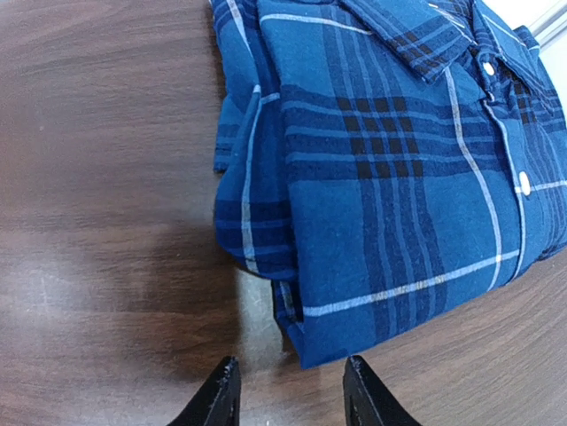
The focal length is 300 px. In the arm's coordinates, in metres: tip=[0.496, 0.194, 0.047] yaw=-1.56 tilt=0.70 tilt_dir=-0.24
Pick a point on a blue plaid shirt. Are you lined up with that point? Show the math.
Blue plaid shirt: at (392, 138)
Where the gripper would land if it went straight down: (277, 353)
Gap right in the image ≈ 0.043 m
Gap up in the image ≈ 0.088 m
Image right, in the arm's axes = (cos(yaw), sin(yaw)) = (cos(-1.56), sin(-1.56)) = (0.011, -1.000)
Image up, in the arm's axes = (-sin(yaw), cos(yaw)) = (1.000, 0.011)
Move = gap right * image right + gap up * image up = 0.043 * (0.011, -1.000) + 0.088 * (1.000, 0.011) = (0.088, -0.042) m
Target = tip + move = (0.496, 0.194) + (0.088, -0.042) = (0.584, 0.152) m
Distance to move = sqrt(0.088^2 + (-0.042)^2) = 0.098 m
Lined up (within 0.02 m)? 0.098 >= 0.02, so no
